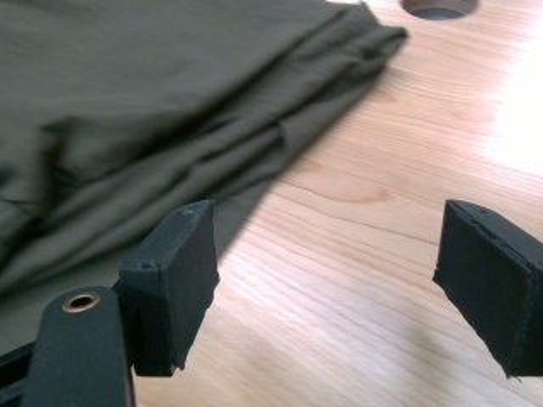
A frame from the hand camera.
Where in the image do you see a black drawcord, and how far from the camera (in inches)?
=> not found
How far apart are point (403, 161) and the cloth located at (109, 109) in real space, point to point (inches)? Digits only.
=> 5.1
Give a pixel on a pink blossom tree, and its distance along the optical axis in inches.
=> not visible
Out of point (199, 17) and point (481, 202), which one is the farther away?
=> point (199, 17)
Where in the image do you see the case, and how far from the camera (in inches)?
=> no case in this image
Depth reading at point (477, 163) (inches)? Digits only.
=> 6.1
